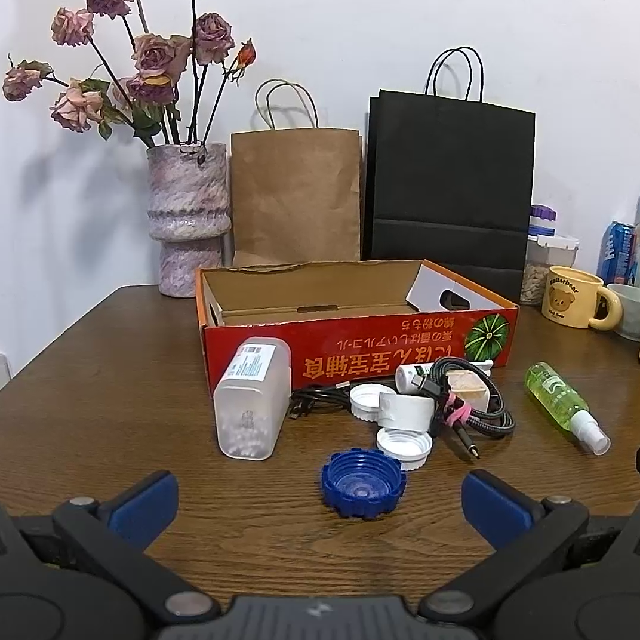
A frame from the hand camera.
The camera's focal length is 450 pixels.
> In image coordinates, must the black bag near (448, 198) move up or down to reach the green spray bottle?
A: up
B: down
B
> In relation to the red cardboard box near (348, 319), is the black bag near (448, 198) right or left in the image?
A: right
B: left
A
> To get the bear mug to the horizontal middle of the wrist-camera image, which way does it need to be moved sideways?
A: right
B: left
B
